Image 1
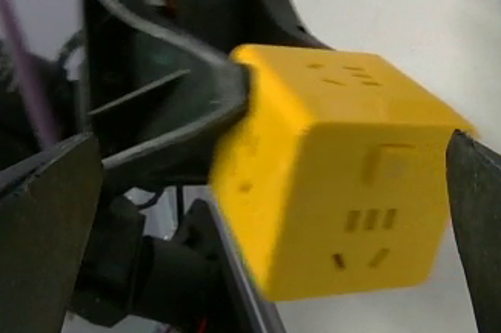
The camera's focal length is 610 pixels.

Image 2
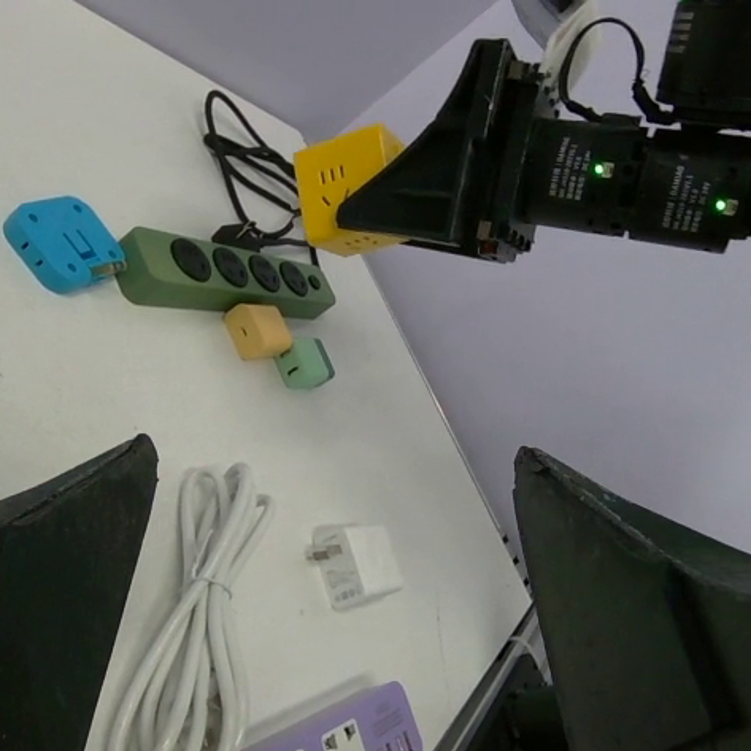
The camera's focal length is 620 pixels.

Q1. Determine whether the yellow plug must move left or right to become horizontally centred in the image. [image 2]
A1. right

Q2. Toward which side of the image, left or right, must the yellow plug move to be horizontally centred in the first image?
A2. left

